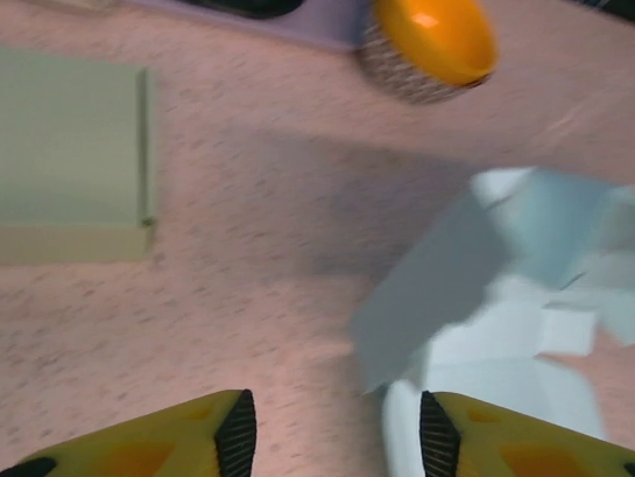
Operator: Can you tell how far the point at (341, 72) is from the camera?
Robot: ~386 millimeters
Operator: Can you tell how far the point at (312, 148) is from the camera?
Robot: ~340 millimeters
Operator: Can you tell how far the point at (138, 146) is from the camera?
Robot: ~243 millimeters
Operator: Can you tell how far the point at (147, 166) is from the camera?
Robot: ~240 millimeters
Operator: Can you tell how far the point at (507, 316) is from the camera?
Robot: ~318 millimeters
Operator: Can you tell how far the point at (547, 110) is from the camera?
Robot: ~484 millimeters
